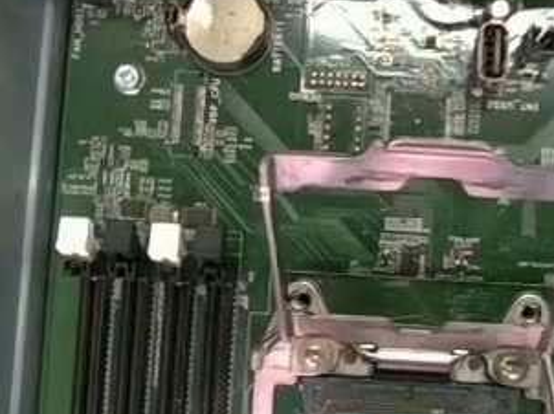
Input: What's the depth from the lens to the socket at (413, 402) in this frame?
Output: 16.8 cm
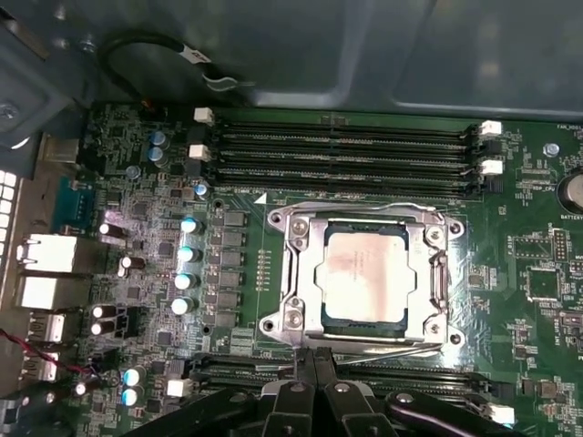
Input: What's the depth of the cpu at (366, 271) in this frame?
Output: 17.9 cm
